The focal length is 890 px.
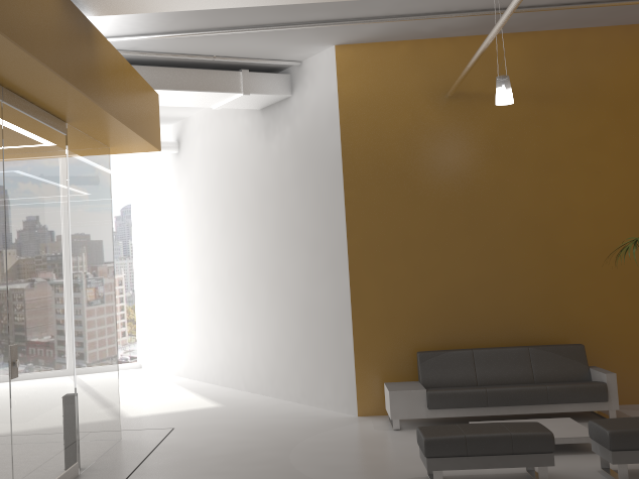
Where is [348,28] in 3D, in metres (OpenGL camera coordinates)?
(0.33, 2.42, -10.22)

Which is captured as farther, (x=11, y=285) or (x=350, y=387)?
(x=350, y=387)

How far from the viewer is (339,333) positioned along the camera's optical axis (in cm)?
1109

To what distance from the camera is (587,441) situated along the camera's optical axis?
8.24 metres

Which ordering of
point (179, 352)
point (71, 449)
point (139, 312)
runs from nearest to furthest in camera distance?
point (71, 449), point (179, 352), point (139, 312)

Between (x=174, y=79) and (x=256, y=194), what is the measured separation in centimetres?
248

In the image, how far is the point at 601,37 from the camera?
10.9 meters

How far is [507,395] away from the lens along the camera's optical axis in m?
9.70

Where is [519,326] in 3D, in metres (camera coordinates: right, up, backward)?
(2.36, -1.02, -10.82)

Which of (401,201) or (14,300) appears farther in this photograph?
(401,201)

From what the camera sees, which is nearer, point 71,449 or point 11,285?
point 11,285

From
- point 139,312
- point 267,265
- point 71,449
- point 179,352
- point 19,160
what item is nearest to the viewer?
point 19,160

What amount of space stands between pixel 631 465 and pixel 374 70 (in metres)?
5.43

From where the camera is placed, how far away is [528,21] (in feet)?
34.4

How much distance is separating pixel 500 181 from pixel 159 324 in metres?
8.16

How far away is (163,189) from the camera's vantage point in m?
16.3

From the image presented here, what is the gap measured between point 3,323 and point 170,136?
9.83 meters

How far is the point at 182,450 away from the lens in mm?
9186

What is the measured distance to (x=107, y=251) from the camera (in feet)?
31.9

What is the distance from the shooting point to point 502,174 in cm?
1088

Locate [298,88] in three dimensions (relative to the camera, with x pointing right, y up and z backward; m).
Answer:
(-0.27, 2.00, -11.77)

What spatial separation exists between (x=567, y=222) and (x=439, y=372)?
2.39 meters

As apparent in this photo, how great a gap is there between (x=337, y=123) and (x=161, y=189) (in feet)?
20.8
